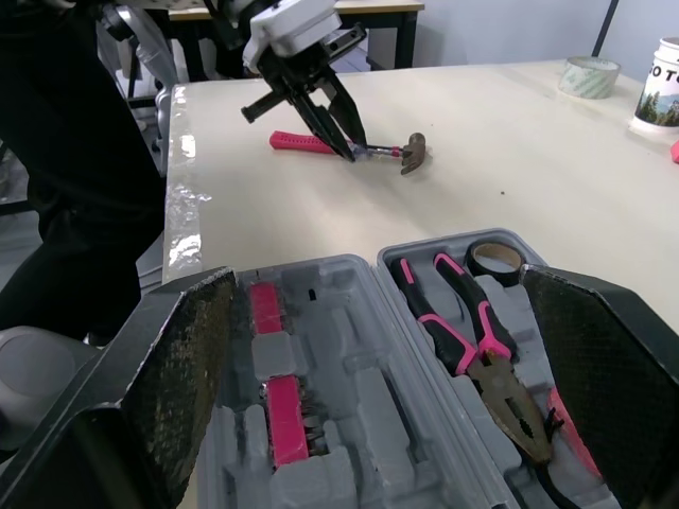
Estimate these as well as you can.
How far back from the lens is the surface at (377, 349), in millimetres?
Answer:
249 millimetres from the camera.
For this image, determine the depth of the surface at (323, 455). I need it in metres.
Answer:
It's about 0.199 metres away.
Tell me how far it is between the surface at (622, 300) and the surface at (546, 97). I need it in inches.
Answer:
Best guess: 26.5 inches.
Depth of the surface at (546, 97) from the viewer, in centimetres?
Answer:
Somewhere near 63.3 centimetres.
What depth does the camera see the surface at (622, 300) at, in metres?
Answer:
0.071 metres or so.
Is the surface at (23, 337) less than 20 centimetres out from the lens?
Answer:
No.
